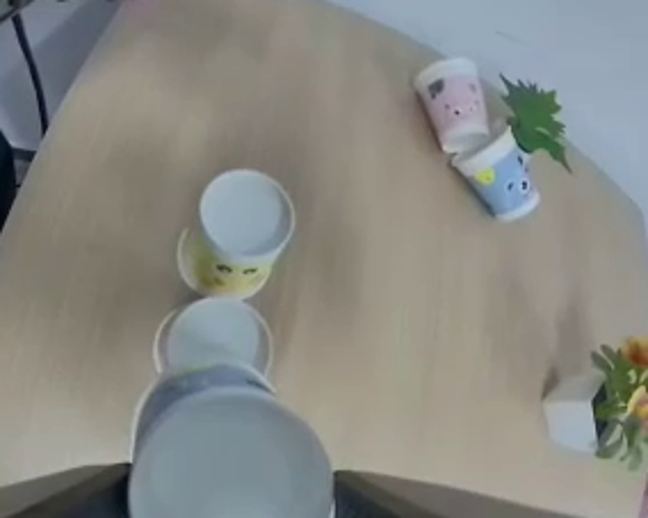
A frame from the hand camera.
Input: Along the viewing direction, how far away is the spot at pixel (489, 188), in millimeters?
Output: 368mm
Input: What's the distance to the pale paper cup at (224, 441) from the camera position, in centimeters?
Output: 7.5cm
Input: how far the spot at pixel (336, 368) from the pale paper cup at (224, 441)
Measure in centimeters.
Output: 20.7cm
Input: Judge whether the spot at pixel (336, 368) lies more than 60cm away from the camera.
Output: no
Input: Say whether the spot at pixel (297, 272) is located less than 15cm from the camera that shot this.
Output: no
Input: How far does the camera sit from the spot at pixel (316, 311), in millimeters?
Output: 281mm
